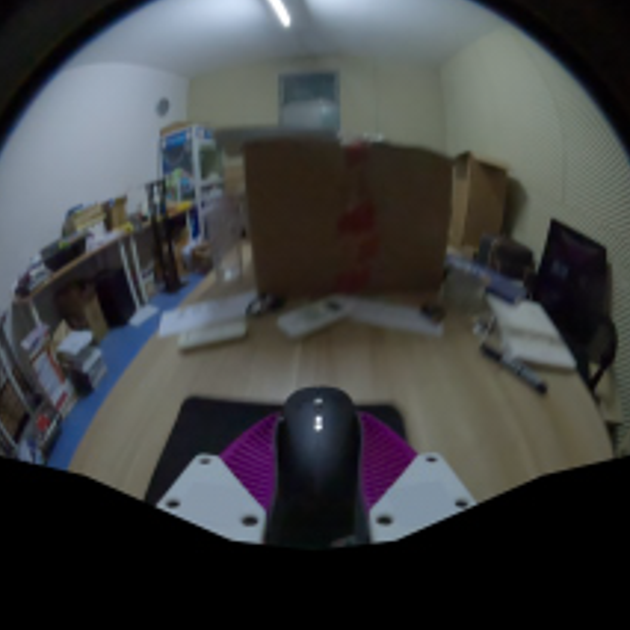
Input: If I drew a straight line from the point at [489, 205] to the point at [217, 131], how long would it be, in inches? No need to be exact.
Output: ~81 inches
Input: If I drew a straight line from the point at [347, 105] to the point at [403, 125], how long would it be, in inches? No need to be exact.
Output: ~32 inches
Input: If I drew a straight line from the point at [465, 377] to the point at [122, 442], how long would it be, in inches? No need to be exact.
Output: ~18 inches
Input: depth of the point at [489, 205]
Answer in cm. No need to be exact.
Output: ~157 centimeters
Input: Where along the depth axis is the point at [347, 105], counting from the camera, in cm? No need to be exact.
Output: ~262 centimeters
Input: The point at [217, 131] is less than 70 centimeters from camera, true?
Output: yep
